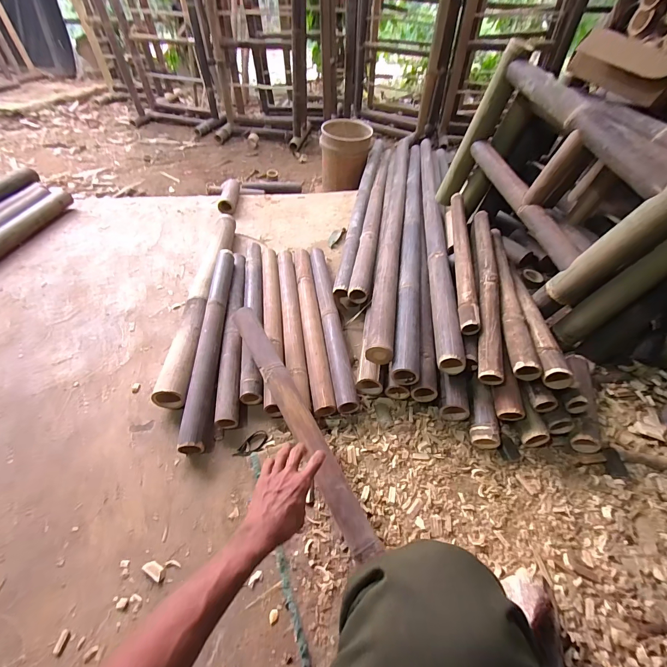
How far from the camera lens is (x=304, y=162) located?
2283mm

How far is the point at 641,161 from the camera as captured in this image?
2.209 feet

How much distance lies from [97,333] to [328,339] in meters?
0.683

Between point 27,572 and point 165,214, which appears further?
point 165,214

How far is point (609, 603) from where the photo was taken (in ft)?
1.807

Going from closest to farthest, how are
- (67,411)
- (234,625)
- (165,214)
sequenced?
(234,625) → (67,411) → (165,214)

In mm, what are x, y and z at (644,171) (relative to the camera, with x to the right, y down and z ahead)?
(633, -329, 667)

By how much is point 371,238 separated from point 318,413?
673 millimetres

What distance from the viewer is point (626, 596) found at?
1.829 feet

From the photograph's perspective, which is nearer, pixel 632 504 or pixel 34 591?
pixel 34 591

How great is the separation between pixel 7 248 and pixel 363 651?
64.07 inches

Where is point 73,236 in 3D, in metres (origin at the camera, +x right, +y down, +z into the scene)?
(-1.022, -0.381, 1.287)

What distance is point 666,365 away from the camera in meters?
0.858

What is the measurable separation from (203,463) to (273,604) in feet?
0.977

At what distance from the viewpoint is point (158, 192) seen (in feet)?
6.676

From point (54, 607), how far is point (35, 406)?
457mm

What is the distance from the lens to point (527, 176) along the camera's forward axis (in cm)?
114.6

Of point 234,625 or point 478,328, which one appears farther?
point 478,328

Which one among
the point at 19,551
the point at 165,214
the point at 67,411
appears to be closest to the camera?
the point at 19,551

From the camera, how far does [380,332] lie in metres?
0.760

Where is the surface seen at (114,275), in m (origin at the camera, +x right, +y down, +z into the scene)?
(-0.769, -0.203, 1.153)

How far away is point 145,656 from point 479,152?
1.332m

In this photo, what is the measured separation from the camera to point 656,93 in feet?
2.745
